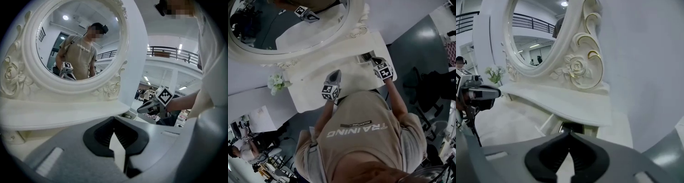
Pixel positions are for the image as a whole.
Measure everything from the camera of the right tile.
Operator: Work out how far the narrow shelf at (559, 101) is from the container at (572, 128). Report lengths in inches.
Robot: 3.8
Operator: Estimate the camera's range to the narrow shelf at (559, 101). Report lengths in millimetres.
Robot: 229
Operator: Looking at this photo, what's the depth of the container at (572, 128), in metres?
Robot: 0.183
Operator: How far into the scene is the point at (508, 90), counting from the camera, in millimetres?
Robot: 349
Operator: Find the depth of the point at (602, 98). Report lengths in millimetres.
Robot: 235
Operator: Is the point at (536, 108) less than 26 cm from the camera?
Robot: No
